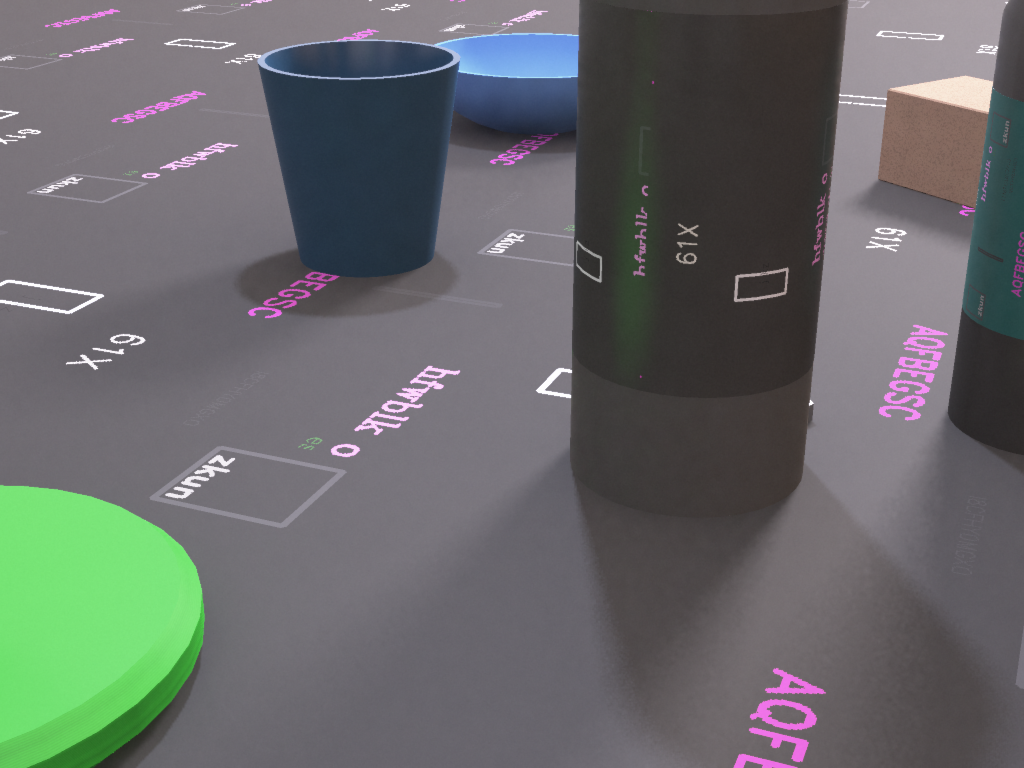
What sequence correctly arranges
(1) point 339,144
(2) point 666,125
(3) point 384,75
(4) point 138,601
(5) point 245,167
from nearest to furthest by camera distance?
(4) point 138,601
(2) point 666,125
(1) point 339,144
(3) point 384,75
(5) point 245,167

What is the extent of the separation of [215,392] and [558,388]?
125mm

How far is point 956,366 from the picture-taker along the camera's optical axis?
1.621 feet

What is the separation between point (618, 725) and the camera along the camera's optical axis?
1.125 feet

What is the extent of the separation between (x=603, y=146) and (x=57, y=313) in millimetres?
286

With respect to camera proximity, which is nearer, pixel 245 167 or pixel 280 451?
pixel 280 451

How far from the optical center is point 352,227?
24.44 inches

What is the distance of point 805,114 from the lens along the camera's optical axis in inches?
15.50

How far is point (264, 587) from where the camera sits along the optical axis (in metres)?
0.40

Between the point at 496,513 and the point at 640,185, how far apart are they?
110mm

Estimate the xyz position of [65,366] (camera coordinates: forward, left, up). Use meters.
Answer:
(0.541, 0.169, 0.007)

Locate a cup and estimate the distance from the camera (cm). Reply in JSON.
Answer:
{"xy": [362, 149], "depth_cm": 60.2}

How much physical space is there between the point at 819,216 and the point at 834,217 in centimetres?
31.3

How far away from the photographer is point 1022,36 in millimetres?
436

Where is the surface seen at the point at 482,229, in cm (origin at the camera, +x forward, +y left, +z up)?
(69.8, 1.4, 7.5)

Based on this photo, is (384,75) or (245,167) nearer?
(384,75)

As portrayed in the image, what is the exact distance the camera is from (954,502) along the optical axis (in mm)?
445

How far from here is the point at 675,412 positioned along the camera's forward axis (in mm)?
423
